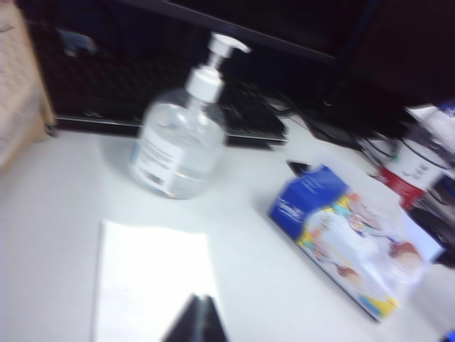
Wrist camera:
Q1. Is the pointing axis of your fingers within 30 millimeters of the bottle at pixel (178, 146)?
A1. no

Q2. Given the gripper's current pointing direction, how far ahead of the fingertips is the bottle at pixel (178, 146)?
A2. 212 millimeters

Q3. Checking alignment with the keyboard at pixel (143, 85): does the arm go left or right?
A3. left

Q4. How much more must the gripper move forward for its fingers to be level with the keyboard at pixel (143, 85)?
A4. 366 millimeters

